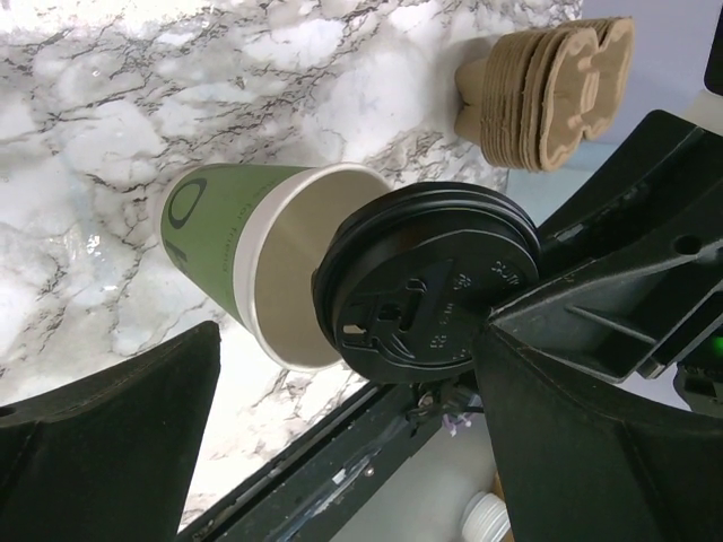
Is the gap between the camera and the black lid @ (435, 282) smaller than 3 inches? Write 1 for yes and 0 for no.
0
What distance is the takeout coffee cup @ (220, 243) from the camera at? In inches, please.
6.7 inches.
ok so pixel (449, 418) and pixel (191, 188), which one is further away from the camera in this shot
Pixel (449, 418).
